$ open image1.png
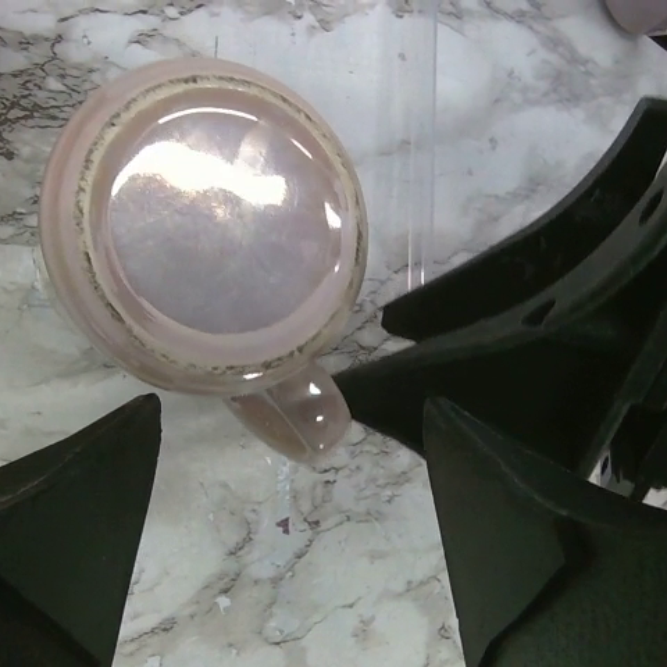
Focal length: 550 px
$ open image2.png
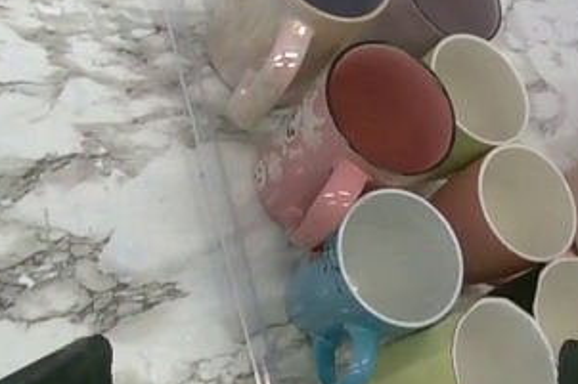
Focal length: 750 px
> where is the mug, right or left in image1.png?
left
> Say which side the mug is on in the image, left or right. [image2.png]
right
